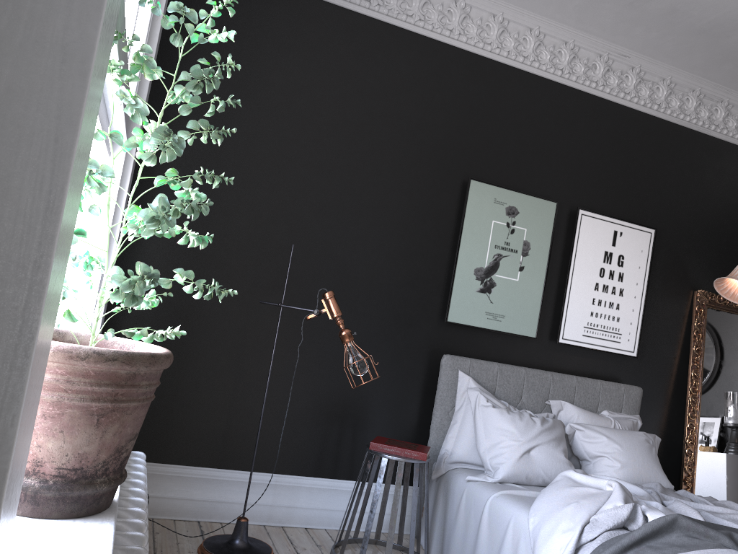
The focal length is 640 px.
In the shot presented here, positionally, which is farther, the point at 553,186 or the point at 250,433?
the point at 553,186

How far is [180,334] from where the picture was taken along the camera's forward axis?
4.85 ft

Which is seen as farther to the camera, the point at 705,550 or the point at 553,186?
the point at 553,186

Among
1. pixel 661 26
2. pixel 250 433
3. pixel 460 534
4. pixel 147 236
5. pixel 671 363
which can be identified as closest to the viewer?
pixel 147 236

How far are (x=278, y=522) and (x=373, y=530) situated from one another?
68 centimetres

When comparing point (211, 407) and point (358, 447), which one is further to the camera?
point (358, 447)

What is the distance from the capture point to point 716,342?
545cm

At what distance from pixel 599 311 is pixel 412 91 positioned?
2.25 m

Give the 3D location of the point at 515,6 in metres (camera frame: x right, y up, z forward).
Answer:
(1.08, 2.09, 4.71)

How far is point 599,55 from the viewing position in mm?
5044

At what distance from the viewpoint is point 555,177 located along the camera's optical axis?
497 cm

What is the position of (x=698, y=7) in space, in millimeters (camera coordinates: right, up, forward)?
(2234, 1914, 4339)

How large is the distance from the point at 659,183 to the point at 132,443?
16.6ft

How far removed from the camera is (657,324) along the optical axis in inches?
209

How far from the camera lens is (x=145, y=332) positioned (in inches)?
56.5

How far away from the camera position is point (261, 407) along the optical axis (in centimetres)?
421

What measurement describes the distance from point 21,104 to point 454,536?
12.1ft

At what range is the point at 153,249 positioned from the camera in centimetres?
398

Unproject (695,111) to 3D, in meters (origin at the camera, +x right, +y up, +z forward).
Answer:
(2.75, 1.50, 5.38)

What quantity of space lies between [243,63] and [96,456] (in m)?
3.44

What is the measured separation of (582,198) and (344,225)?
199 centimetres

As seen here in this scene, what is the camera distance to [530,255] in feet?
15.9

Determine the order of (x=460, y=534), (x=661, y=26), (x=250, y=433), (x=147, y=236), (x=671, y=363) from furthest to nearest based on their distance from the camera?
1. (x=671, y=363)
2. (x=661, y=26)
3. (x=250, y=433)
4. (x=460, y=534)
5. (x=147, y=236)
